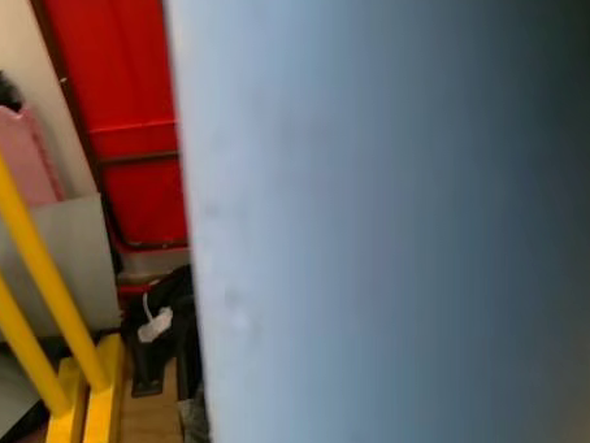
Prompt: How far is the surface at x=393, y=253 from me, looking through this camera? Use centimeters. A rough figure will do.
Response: 9 cm

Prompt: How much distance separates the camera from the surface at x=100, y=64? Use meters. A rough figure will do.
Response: 0.84 m

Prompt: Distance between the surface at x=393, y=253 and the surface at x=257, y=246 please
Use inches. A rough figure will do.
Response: 1 in

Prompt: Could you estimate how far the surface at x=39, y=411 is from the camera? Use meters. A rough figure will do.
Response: 0.92 m

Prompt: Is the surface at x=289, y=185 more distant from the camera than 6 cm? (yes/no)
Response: yes

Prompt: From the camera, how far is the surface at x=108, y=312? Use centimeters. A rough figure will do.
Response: 90 cm

